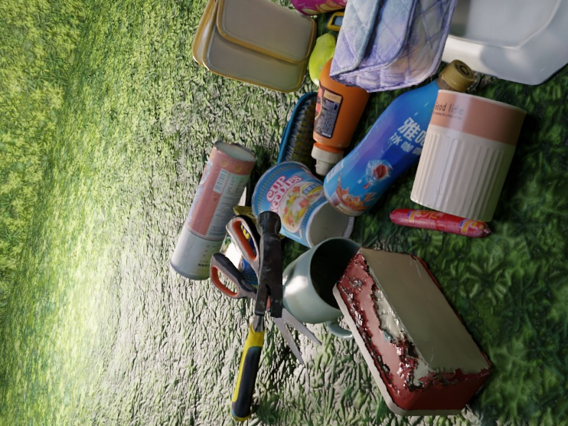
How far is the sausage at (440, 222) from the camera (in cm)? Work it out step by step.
Edge pixels: (390, 213), (490, 230)
Real span: about 10.4 cm
Span in the image = sqrt((490 - 390)^2 + (230 - 213)^2) = 101 px
Focal length: about 700 px
Depth = focal length * real span / span in the image = 700 * 10.4 / 101 = 72.1 cm
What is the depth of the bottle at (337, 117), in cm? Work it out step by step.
Edge pixels: (333, 58), (315, 166)
Real span: about 13.8 cm
Span in the image = sqrt((333 - 315)^2 + (166 - 58)^2) = 109 px
Depth = focal length * real span / span in the image = 700 * 13.8 / 109 = 88.6 cm
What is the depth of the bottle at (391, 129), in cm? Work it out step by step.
Edge pixels: (464, 63), (335, 208)
Real span: about 21.0 cm
Span in the image = sqrt((464 - 335)^2 + (208 - 63)^2) = 194 px
Depth = focal length * real span / span in the image = 700 * 21.0 / 194 = 75.8 cm
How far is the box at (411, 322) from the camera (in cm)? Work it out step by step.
Edge pixels: (354, 256), (458, 413)
Real span: about 18.0 cm
Span in the image = sqrt((458 - 354)^2 + (413 - 256)^2) = 188 px
Depth = focal length * real span / span in the image = 700 * 18.0 / 188 = 67.0 cm
